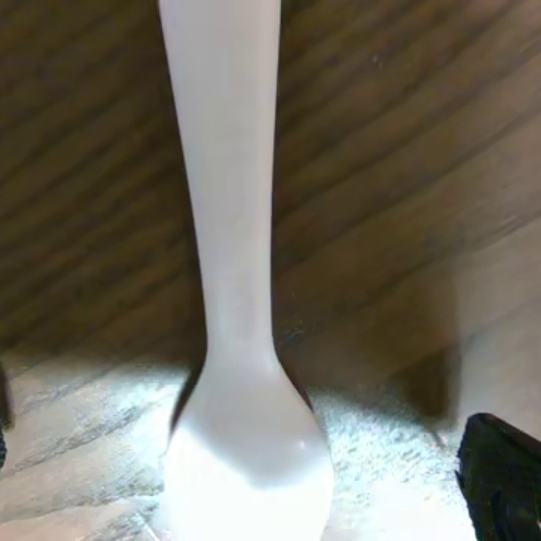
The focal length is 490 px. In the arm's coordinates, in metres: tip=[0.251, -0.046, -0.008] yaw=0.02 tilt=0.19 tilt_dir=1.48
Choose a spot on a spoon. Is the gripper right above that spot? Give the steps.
Spoon: pixel (250, 478)
Where the gripper would land: (225, 428)
Error right in the picture ~ 0.005 m
Error up in the picture ~ -0.013 m
Picture right, in the arm's axes = (cos(yaw), sin(yaw)) = (cos(0.02), sin(0.02)) = (1.000, 0.020)
Picture up, in the arm's axes = (-sin(yaw), cos(yaw)) = (-0.020, 1.000)
Move = error right * picture right + error up * picture up = 0.005 * (1.000, 0.020) + (-0.013) * (-0.020, 1.000) = (0.005, -0.013) m
New position = tip + move = (0.251, -0.046) + (0.005, -0.013) = (0.256, -0.059) m
Length of the move = sqrt(0.005**2 + (-0.013)**2) = 0.014 m
Lined up (within 0.02 m)? 0.014 < 0.02, so yes
